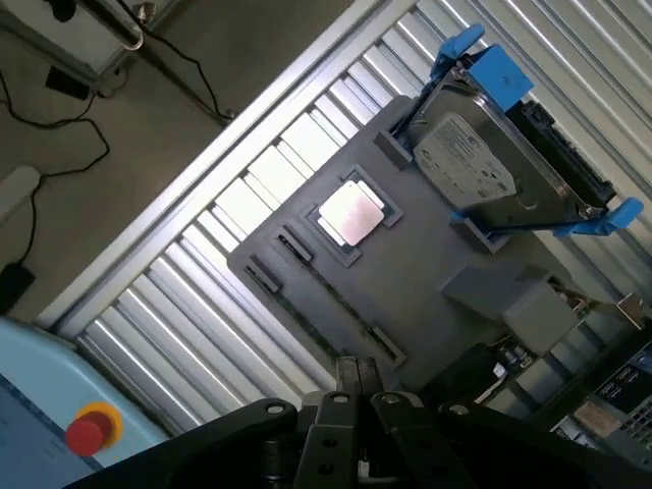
Q: What distance separates point (356, 314) from the camera (centimeters)? Don't use digits.
A: thirty-four centimetres
Q: How much distance separates the camera from point (173, 206) (centimeters)? Don't use digits.
A: thirty-five centimetres
Q: How far does point (160, 101) sit from point (515, 238) (centimeters)? Don't use digits.
A: one hundred twelve centimetres
